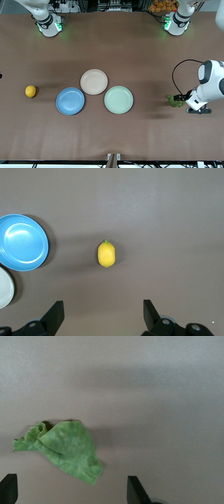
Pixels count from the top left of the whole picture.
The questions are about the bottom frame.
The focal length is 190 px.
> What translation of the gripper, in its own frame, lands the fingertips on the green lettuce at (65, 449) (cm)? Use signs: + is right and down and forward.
[-1.5, -0.7, 8.8]
